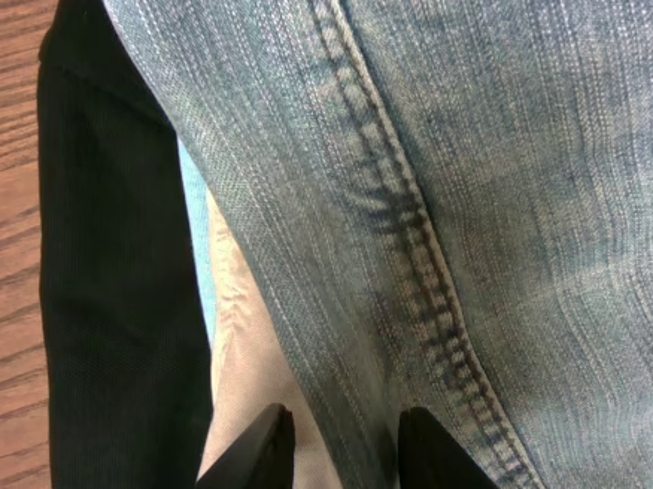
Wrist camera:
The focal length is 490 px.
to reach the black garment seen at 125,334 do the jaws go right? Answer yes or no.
No.
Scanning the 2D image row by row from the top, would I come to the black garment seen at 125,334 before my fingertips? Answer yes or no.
Yes.
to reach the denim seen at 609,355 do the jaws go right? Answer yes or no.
Yes.
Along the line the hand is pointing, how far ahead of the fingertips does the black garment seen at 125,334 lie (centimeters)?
Around 4.8 cm.
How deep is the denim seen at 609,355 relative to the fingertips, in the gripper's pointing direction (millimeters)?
Around 21 mm.
